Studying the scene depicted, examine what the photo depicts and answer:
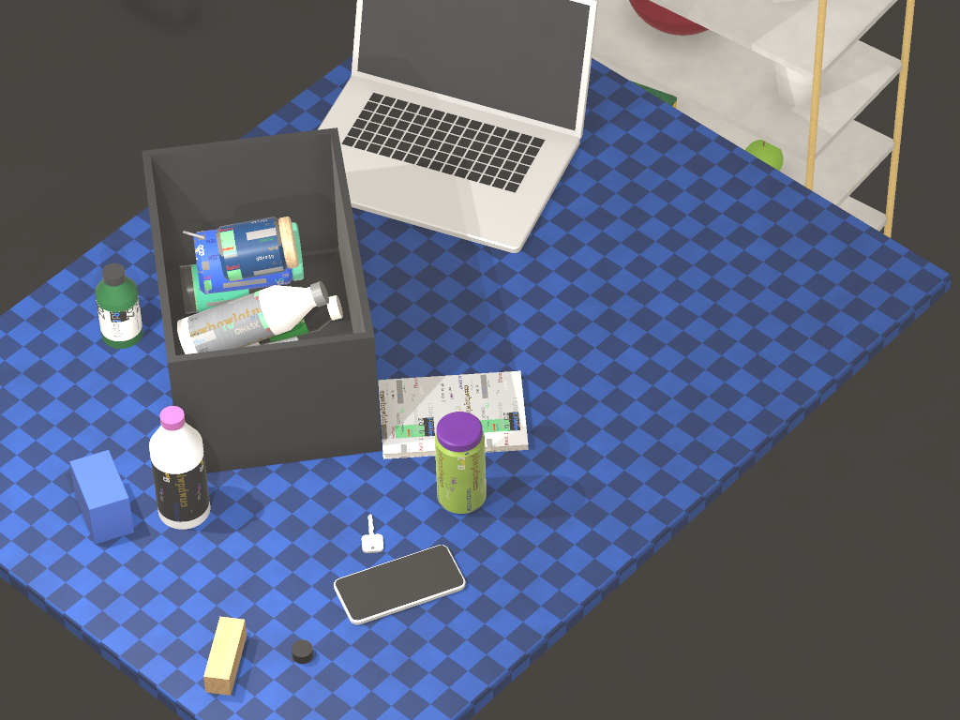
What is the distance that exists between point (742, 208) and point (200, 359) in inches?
34.37

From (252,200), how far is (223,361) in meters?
0.388

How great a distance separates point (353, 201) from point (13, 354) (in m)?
0.522

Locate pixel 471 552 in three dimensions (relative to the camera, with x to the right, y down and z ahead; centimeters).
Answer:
(-1.1, 24.4, 434.9)

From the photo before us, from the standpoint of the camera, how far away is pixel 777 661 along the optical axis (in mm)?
5112

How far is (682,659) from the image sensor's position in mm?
5117

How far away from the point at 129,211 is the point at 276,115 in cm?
93.1

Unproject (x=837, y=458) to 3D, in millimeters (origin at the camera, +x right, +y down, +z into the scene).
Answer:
(559, 155, 5372)

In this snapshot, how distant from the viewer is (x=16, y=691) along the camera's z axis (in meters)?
5.101

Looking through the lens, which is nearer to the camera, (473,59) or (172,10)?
(473,59)

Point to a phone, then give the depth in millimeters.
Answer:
(399, 584), 4307 millimeters

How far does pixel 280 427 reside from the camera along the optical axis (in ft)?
14.439

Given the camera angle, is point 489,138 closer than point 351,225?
No

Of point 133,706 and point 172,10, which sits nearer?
point 133,706

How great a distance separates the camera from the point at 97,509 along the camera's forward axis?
4.323m

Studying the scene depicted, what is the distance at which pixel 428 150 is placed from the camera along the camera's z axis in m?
4.814

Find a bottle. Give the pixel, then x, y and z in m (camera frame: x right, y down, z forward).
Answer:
(118, 308), at (-0.477, -0.067, 4.534)

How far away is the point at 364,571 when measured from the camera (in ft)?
14.179

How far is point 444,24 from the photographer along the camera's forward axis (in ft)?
15.812
